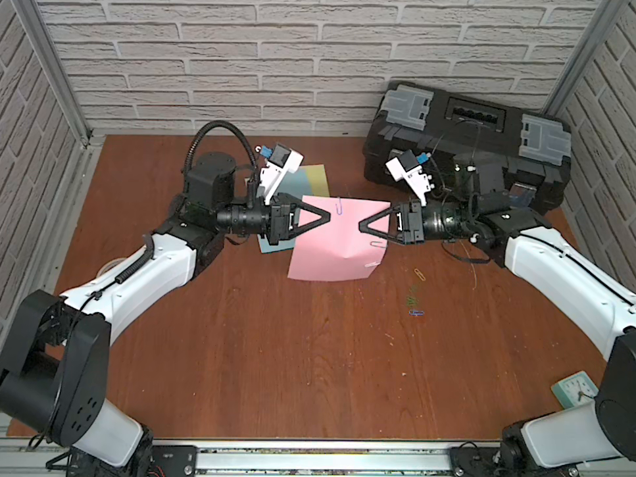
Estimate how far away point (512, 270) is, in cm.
61.1
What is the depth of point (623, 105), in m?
0.961
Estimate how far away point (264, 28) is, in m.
1.042
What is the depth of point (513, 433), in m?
0.680
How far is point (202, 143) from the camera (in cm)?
65.1
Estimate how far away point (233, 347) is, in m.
0.886
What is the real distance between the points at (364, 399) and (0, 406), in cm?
57.5
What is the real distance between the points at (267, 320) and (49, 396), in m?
0.506
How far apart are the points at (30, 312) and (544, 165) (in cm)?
90.4
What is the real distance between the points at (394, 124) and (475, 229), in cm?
41.0
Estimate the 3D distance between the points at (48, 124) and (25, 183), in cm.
16.7
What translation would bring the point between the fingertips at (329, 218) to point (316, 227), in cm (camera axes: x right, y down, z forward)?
-2.1, 1.3, 0.0
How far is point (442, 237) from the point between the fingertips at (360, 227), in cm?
12.9
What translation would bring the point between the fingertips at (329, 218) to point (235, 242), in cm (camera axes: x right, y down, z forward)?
-14.8, 3.7, -0.2
